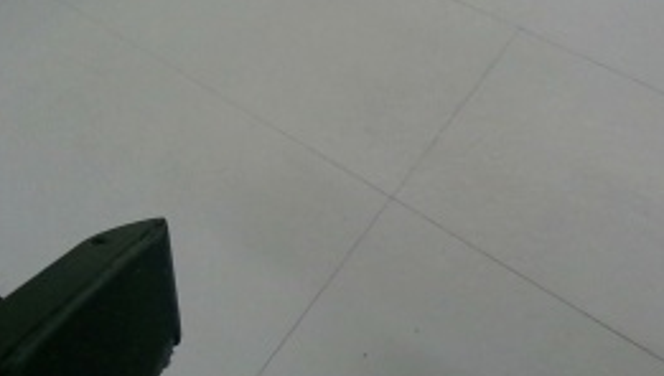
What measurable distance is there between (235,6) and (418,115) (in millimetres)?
103

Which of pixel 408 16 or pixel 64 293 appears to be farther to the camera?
pixel 408 16

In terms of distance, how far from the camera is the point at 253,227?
0.21 metres

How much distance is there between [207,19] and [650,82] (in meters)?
0.19

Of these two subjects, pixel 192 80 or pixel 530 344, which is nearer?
pixel 530 344

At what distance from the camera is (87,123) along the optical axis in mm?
244

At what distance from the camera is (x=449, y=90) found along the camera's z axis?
8.61 inches

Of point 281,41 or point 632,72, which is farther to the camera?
point 281,41

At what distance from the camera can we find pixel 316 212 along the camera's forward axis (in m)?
0.21

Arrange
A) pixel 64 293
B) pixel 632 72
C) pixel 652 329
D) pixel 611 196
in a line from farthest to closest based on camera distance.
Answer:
pixel 632 72
pixel 611 196
pixel 652 329
pixel 64 293

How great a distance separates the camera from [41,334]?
0.06m

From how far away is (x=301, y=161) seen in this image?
0.22 meters

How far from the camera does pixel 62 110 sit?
249 millimetres

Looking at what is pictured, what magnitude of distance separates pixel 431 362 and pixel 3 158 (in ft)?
0.63

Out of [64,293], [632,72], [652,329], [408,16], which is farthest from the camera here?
[408,16]

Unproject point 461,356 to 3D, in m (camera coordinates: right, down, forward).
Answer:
(0.042, 0.055, 0.173)

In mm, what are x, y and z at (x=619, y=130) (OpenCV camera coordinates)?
(108, -22, 198)

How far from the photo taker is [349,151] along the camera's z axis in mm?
215

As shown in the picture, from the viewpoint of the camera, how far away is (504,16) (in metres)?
0.23

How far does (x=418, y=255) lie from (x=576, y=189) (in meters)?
0.06

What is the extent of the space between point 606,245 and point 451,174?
6.0 centimetres

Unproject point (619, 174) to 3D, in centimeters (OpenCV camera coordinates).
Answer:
(10.4, -0.5, 19.0)

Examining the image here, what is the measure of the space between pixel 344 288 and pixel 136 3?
17.2cm
